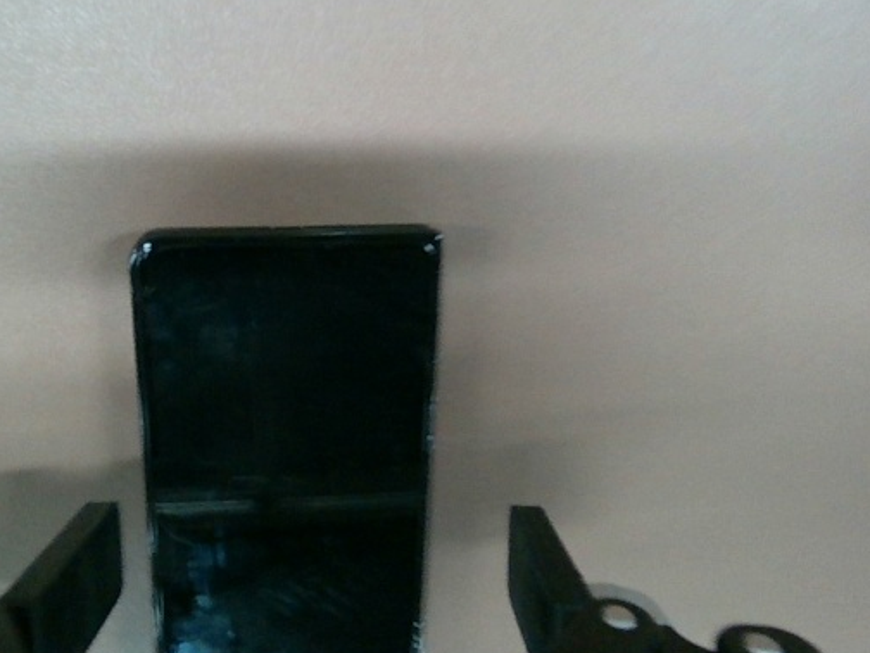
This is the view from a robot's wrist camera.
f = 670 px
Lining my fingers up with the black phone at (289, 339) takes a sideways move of 0.005 meters left.
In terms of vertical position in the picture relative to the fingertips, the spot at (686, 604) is further down.
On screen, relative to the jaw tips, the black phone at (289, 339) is higher.
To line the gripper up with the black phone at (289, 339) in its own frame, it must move 0.048 meters up.
